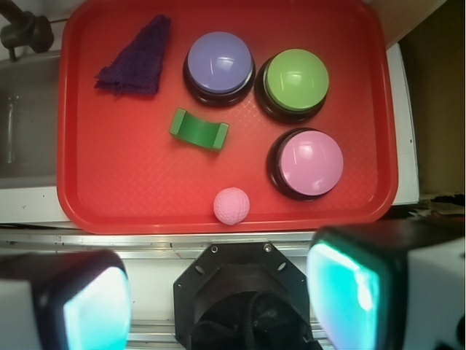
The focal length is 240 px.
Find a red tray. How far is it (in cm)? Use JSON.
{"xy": [131, 190], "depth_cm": 30.0}
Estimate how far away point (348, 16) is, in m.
0.320
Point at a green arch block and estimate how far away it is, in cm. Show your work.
Pixel: (197, 130)
Edges: (194, 144), (202, 120)
Apparent span = √((202 − 194)² + (144 − 120)²) = 25 px
Physical span ≈ 3.1 cm
Distance = focal length × physical span / apparent span = 240 × 3.1 / 25 = 29.8 cm
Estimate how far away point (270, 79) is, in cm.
28.0
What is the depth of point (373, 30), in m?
0.308
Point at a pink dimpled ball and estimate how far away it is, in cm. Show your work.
Pixel: (231, 206)
Edges: (213, 206), (250, 206)
Apparent span = 250 − 213 = 37 px
Physical span ≈ 4.3 cm
Distance = focal length × physical span / apparent span = 240 × 4.3 / 37 = 27.9 cm
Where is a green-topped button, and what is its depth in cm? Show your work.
Pixel: (295, 81)
Edges: (267, 66), (325, 96)
Apparent span = √((325 − 267)² + (96 − 66)²) = 65 px
Physical span ≈ 7.8 cm
Distance = focal length × physical span / apparent span = 240 × 7.8 / 65 = 28.8 cm
